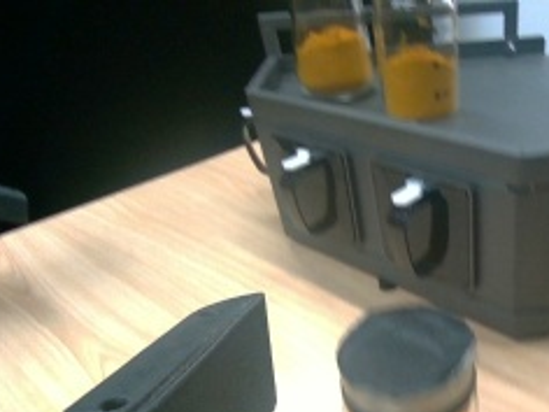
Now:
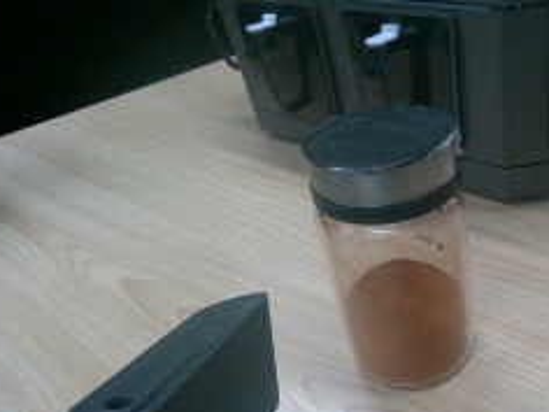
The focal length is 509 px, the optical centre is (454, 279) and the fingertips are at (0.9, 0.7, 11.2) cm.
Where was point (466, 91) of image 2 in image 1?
[481, 248]
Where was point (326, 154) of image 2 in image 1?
[358, 368]
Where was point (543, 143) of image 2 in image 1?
out of view
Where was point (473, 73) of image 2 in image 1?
[489, 234]
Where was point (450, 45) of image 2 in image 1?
[469, 210]
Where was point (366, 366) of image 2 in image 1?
out of view
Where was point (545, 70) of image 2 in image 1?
out of view
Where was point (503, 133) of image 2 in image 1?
[515, 287]
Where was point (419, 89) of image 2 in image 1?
[438, 234]
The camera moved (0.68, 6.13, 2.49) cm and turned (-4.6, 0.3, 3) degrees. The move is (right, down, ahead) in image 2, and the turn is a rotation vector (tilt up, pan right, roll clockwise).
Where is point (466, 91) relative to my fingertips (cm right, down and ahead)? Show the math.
In image 1: (481, 248)
Lens distortion: small
Corrected for the turn = (481, 248) rotated by (4.6, -0.3, -3) degrees = (476, 205)
Parallax in y = 205 - 91 = 114 px
Pixels from centre = 205 - 279 = -74 px
Depth = (focal length · move down - pixels from centre · move ahead) / parallax = (509 · 6.13 - (-74) · 2.49) / 114 = (3120.17 - (-184.26)) / 114 = 3304.43 / 114 = 29.0 cm
Right of the camera = (x - centre x) · depth / focal length = (466 - 454) · 29.0 / 509 = 0.7 cm
Down from the camera = (y - centre y) · depth / focal length = (91 - 279) · 29.0 / 509 = -10.7 cm
From the fingertips = (right, down, depth) - fingertips = (0.7, -10.7, 29.0) - (0.9, 0.7, 11.2) = (-0.2, -11.4, 17.8) cm
Between the fingers? no
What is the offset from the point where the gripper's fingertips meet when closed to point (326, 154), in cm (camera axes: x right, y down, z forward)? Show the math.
In image 1: (358, 368)
Lens distortion: small
Corrected for the turn = (358, 368) rotated by (4.6, -0.3, -3) degrees = (360, 331)
Parallax in y = 331 - 154 = 177 px
Pixels from centre = 331 - 279 = 52 px
Depth = (focal length · move down - pixels from centre · move ahead) / parallax = (509 · 6.13 - 52 · 2.49) / 177 = (3120.17 - 129.48) / 177 = 2990.69 / 177 = 16.9 cm
Right of the camera = (x - centre x) · depth / focal length = (326 - 454) · 16.9 / 509 = -4.2 cm
Down from the camera = (y - centre y) · depth / focal length = (154 - 279) · 16.9 / 509 = -4.2 cm
From the fingertips = (right, down, depth) - fingertips = (-4.2, -4.2, 16.9) - (0.9, 0.7, 11.2) = (-5.1, -4.9, 5.7) cm
Between the fingers? no
